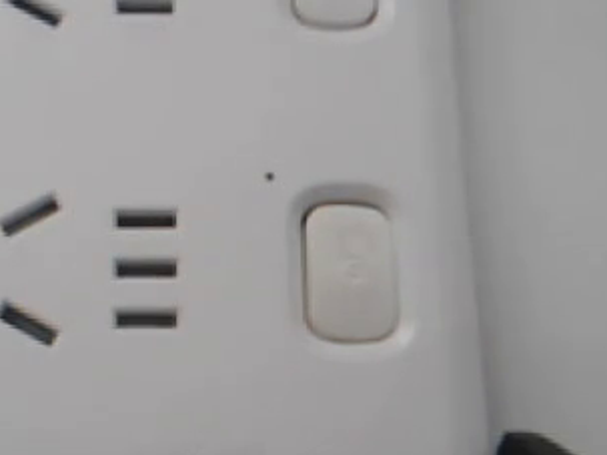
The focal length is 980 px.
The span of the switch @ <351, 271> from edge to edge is eleven millimetres.
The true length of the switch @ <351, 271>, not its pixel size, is sixteen millimetres.
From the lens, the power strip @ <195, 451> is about one hundred seven millimetres away.
